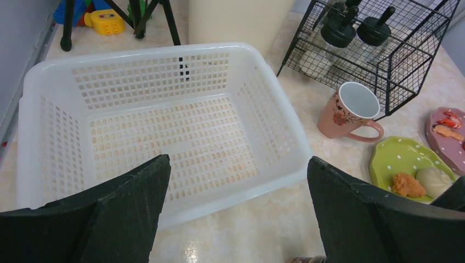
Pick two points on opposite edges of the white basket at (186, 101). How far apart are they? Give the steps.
Actual size ≈ 35.2 cm
Edges: (18, 152), (300, 123)
Apparent size = sqrt((300 - 18)^2 + (152 - 123)^2) = 283 px
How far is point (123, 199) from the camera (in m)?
0.09
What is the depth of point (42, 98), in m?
0.30
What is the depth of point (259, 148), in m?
0.42
